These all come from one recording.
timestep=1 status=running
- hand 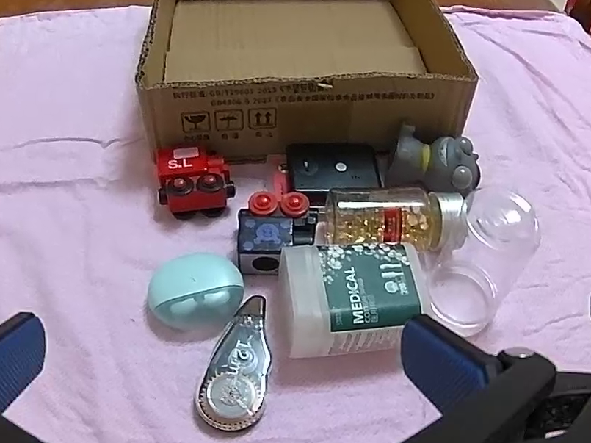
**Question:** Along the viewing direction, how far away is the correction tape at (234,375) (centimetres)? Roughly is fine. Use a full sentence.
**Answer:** From the viewpoint of this photo, the correction tape at (234,375) is 30 cm away.

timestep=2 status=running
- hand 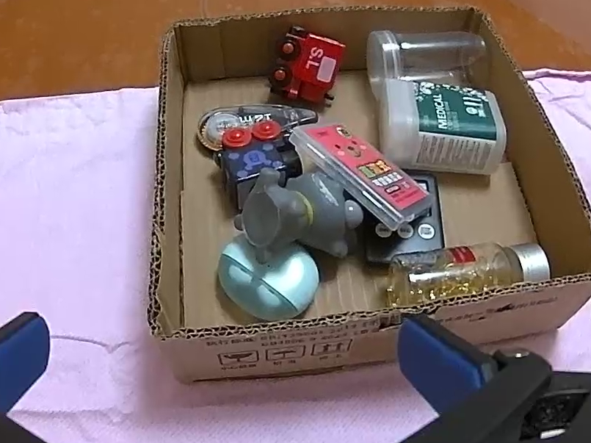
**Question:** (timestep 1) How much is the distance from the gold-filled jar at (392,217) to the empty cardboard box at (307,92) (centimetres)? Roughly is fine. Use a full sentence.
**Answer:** The gold-filled jar at (392,217) and the empty cardboard box at (307,92) sit about 11 cm from each other.

